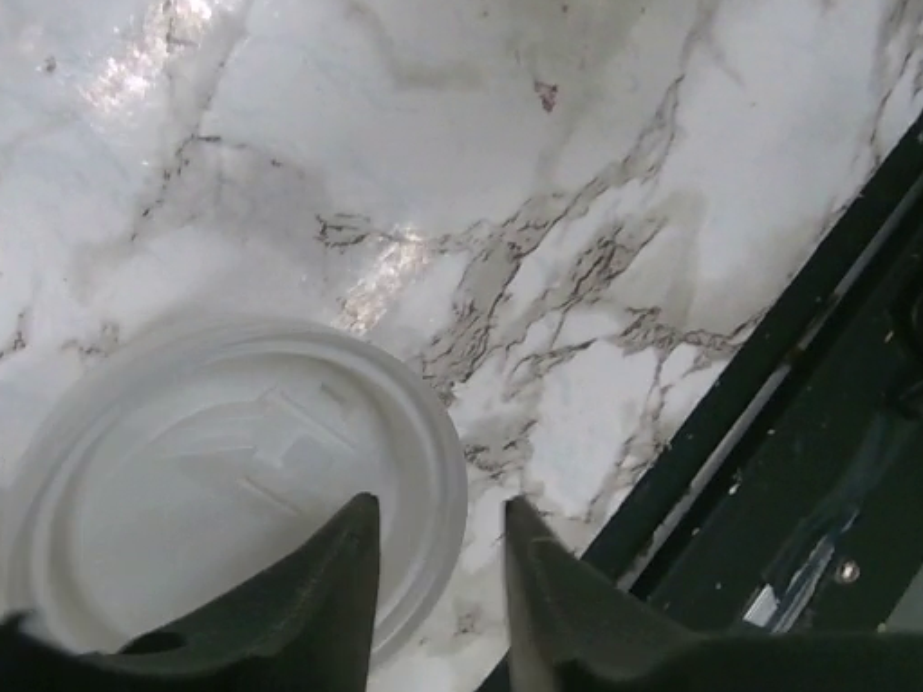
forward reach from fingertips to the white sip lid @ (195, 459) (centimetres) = 2.0
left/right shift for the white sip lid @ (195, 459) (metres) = left by 0.059
